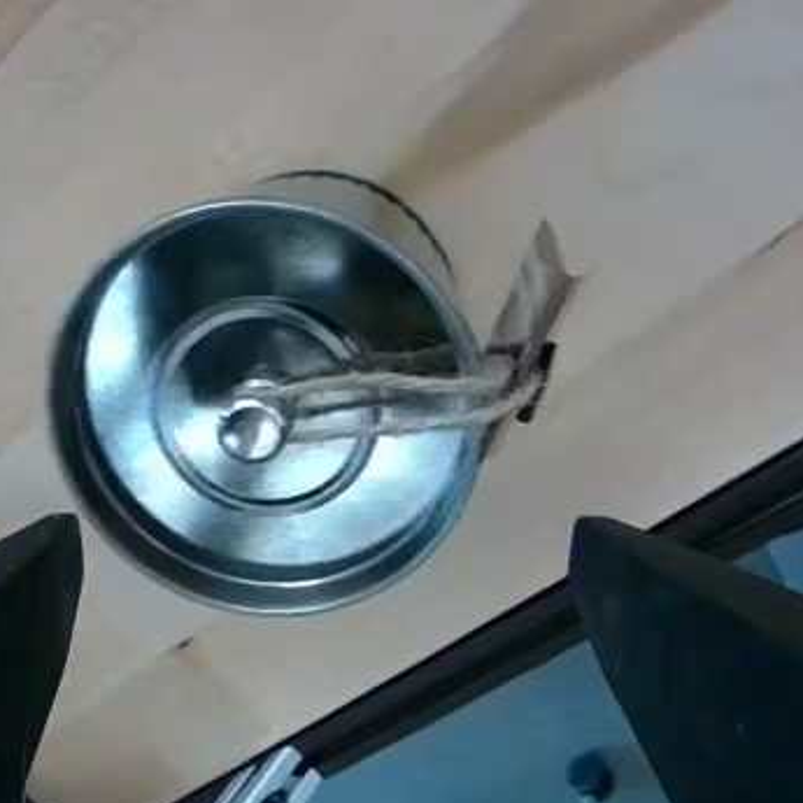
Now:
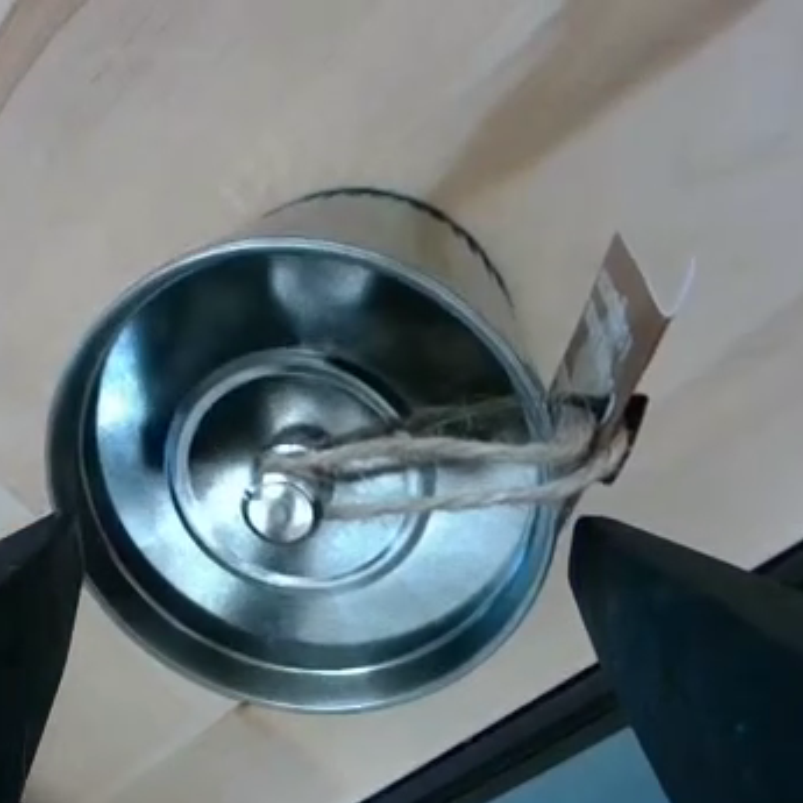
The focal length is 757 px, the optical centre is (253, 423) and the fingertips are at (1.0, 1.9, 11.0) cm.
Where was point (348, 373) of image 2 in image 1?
[312, 319]
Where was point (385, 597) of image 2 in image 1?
[334, 516]
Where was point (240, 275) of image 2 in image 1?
[227, 230]
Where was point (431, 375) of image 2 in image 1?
[382, 324]
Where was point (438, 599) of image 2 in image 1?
[380, 518]
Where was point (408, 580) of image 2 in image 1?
[355, 501]
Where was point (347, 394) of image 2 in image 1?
[311, 336]
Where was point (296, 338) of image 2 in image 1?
[271, 287]
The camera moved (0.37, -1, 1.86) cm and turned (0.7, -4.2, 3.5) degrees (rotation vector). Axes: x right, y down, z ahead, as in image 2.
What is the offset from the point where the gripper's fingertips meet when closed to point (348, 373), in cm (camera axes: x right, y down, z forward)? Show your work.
In image 1: (312, 319)
Lens distortion: small
With the camera's turn undone = (312, 319) rotated by (-0.7, 4.2, -3.5) degrees = (362, 322)
Parallax in y = 322 - 373 = -51 px
Pixels from centre = 322 - 423 = -101 px
Depth = (focal length × move down - pixels from centre × move ahead) / parallax = (757 × (-1) - (-101) × 1.86) / (-51) = (-757 - (-187.86)) / (-51) = -569.14 / (-51) = 11.2 cm
Right of the camera = (x - centre x) × depth / focal length = (348 - 253) × 11.2 / 757 = 1.4 cm
Down from the camera = (y - centre y) × depth / focal length = (373 - 423) × 11.2 / 757 = -0.7 cm
From the fingertips = (right, down, depth) - fingertips = (1.4, -0.7, 11.2) - (1.0, 1.9, 11.0) = (0.4, -2.6, 0.2) cm
Is that point where the fingertips would close? no
